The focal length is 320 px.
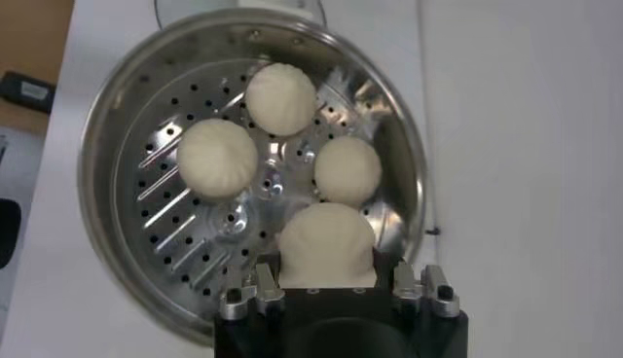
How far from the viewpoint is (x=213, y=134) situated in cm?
28.6

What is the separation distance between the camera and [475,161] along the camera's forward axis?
51.6cm

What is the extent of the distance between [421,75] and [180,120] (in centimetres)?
49.1

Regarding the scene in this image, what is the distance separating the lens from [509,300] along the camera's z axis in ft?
1.416

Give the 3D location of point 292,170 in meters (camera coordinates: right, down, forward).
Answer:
(-0.023, -0.015, 0.342)

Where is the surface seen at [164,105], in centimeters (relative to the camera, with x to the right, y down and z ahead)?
(-15.1, -8.0, 32.0)

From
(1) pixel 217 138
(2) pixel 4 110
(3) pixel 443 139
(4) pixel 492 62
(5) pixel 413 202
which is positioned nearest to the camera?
(1) pixel 217 138

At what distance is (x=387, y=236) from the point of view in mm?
334

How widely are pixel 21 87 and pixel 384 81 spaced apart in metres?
1.226

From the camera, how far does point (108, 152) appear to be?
26.8 centimetres

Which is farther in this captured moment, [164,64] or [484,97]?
[484,97]

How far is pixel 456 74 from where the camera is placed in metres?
0.571

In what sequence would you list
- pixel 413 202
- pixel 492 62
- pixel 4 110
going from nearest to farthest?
pixel 413 202
pixel 492 62
pixel 4 110

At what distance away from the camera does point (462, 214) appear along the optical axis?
1.735ft

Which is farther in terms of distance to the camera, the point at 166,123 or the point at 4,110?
the point at 4,110

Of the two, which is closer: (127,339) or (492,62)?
(127,339)

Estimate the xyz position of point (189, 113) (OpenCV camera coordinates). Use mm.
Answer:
(-129, -74, 330)

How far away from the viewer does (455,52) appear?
578mm

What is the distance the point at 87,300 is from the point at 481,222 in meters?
0.552

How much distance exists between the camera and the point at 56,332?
1.226ft

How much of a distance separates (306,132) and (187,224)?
0.154 m

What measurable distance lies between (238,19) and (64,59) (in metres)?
0.330

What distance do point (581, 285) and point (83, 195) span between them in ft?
1.650
